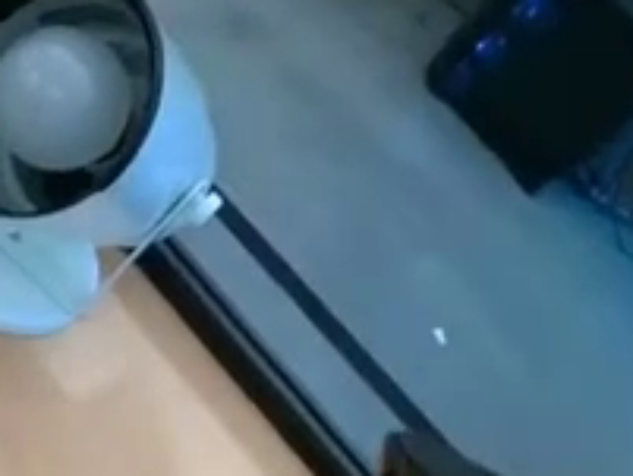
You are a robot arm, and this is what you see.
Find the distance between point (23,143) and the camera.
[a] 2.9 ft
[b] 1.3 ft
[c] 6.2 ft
b
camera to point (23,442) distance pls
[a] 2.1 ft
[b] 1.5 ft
b
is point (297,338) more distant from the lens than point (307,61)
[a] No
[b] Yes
a
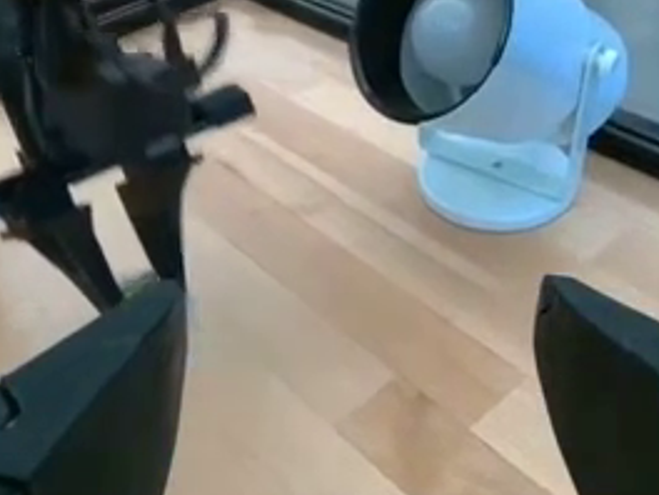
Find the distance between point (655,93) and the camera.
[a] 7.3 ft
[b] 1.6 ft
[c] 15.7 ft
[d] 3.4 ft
a
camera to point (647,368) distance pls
0.3 ft
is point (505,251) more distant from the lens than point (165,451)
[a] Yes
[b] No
a
